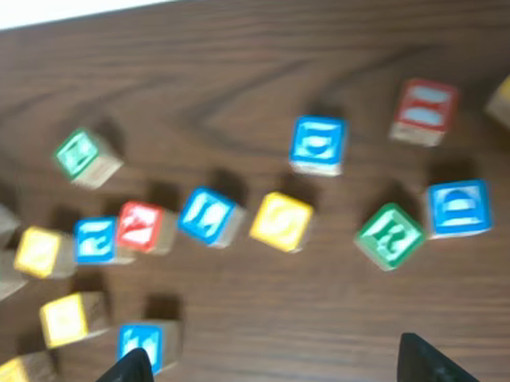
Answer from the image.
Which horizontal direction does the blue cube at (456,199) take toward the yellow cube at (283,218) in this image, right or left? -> left
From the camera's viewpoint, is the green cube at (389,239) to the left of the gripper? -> no
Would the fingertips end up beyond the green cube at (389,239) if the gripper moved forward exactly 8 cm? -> no
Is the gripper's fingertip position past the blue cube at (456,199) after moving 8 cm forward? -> no
